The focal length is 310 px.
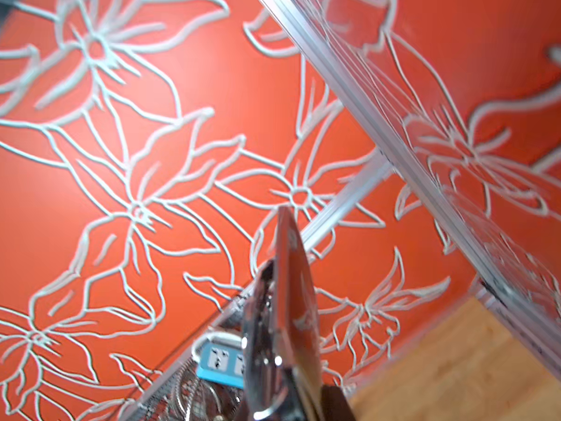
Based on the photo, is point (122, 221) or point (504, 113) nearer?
point (504, 113)

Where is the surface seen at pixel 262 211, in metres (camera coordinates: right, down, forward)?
(-0.034, 0.004, 0.630)

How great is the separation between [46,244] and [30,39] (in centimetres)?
31.8

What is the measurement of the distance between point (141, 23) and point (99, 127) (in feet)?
0.55

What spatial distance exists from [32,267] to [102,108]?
1.059ft

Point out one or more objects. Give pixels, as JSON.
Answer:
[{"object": "silvery buckle", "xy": [293, 311]}]

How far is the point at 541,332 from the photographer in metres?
0.56

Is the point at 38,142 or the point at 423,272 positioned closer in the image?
the point at 38,142

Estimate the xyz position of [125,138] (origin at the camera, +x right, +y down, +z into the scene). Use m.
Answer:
(-0.263, -0.113, 0.555)

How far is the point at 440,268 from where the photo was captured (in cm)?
73.4

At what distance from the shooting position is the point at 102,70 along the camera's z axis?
51.9 cm

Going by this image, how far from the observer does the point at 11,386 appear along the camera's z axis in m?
0.70

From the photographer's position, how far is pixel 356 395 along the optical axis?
789mm

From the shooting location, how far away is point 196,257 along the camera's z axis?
2.117 feet

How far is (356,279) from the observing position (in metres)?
0.72

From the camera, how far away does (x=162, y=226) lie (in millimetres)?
615

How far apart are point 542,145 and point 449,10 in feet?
0.34

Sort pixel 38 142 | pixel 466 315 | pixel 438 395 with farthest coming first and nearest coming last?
pixel 466 315
pixel 438 395
pixel 38 142
